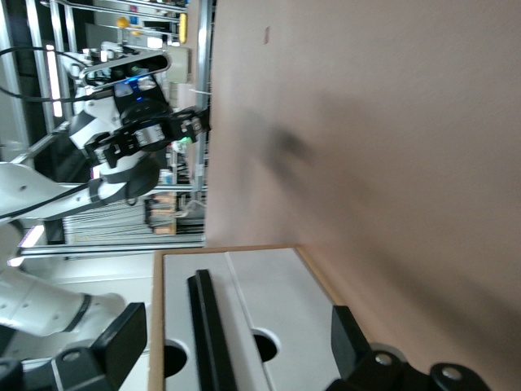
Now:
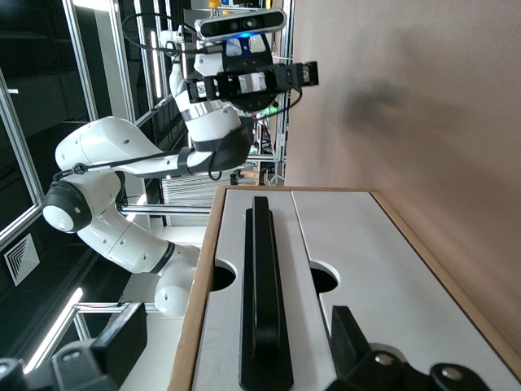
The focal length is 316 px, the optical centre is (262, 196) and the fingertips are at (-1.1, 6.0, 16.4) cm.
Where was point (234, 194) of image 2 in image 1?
[172, 260]
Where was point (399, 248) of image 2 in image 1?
[324, 306]
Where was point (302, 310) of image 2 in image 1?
[252, 384]
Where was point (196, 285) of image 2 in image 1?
[152, 373]
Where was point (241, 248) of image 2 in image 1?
[188, 324]
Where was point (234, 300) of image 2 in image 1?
[191, 383]
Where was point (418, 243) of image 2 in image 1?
[338, 300]
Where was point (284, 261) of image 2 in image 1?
[229, 332]
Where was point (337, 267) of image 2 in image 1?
[276, 332]
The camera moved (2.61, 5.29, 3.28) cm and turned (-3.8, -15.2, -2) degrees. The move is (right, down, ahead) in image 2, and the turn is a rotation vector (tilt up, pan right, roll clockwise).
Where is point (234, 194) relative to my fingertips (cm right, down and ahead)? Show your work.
Match in image 1: (172, 260)
Lens distortion: small
Corrected for the turn = (172, 260) rotated by (3.8, 15.2, 2) degrees = (257, 235)
Parallax in y = 235 - 194 = 41 px
Pixels from centre = 235 - 196 = 39 px
Depth = (focal length * move down - pixels from centre * move ahead) / parallax = (316 * 5.29 - 39 * 3.28) / 41 = (1671.64 - 127.92) / 41 = 1543.72 / 41 = 37.7 cm
Right of the camera = (x - centre x) * depth / focal length = (234 - 262) * 37.7 / 316 = -3.3 cm
Down from the camera = (y - centre y) * depth / focal length = (194 - 196) * 37.7 / 316 = -0.2 cm
Offset = (right, down, depth) - fingertips = (-3.3, -0.2, 37.7) - (-1.1, 6.0, 16.4) = (-2.2, -6.2, 21.3) cm
Between the fingers? no
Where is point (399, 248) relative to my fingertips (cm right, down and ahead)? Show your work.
Match in image 1: (324, 306)
Lens distortion: small
Corrected for the turn = (324, 306) rotated by (3.8, 15.2, 2) degrees = (412, 295)
Parallax in y = 295 - 248 = 47 px
Pixels from centre = 295 - 196 = 99 px
Depth = (focal length * move down - pixels from centre * move ahead) / parallax = (316 * 5.29 - 99 * 3.28) / 47 = (1671.64 - 324.72) / 47 = 1346.92 / 47 = 28.7 cm
Right of the camera = (x - centre x) * depth / focal length = (399 - 262) * 28.7 / 316 = 12.4 cm
Down from the camera = (y - centre y) * depth / focal length = (248 - 196) * 28.7 / 316 = 4.7 cm
Offset = (right, down, depth) - fingertips = (12.4, 4.7, 28.7) - (-1.1, 6.0, 16.4) = (13.5, -1.3, 12.3) cm
Between the fingers? no
